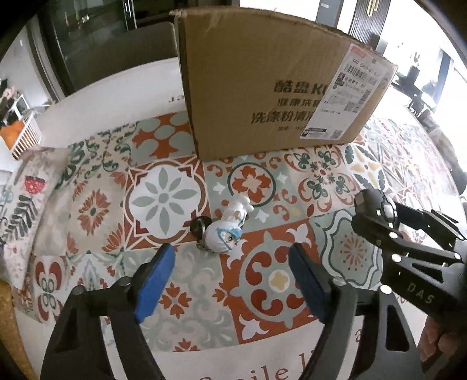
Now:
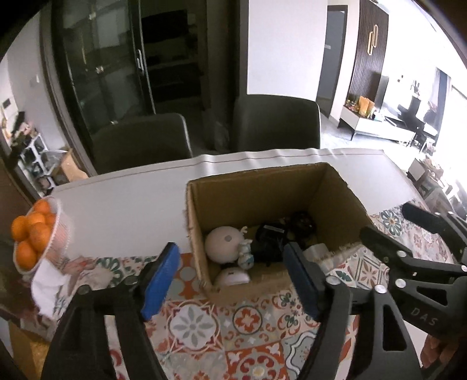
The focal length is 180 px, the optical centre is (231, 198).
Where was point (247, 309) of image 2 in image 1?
[250, 167]
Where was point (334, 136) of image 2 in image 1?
hidden
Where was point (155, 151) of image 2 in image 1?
[141, 56]
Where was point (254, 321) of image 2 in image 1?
[262, 185]
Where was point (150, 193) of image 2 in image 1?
[132, 82]
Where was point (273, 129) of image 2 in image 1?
hidden
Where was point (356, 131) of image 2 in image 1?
hidden
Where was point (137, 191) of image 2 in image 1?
[117, 85]
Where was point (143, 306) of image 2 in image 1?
on the gripper
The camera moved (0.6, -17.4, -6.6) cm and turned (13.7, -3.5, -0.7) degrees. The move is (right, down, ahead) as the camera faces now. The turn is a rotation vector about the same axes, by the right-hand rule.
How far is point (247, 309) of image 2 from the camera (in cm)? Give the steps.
Same point in image 1: (250, 167)
Lens distortion: too large to triangulate
Depth by eye ≈ 26.3 cm
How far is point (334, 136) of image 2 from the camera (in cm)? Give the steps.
Same point in image 1: hidden, so can't triangulate
Depth by eye ≈ 210.7 cm
